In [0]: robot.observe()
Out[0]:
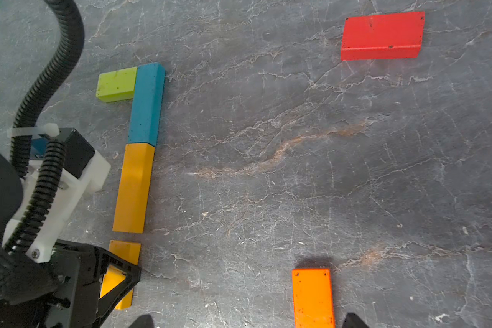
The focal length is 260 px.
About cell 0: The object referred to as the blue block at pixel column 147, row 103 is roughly 8.8 cm long.
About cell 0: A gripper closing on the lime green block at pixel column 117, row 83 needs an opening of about 3.5 cm.
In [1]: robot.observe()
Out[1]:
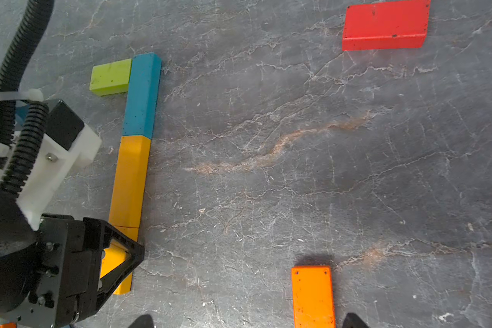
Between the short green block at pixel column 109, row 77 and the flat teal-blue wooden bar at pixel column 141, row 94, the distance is 5.6 cm.
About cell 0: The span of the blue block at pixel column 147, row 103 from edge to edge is 3.4 cm.
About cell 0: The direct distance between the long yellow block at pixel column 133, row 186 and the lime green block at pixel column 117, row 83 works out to 12.6 cm.
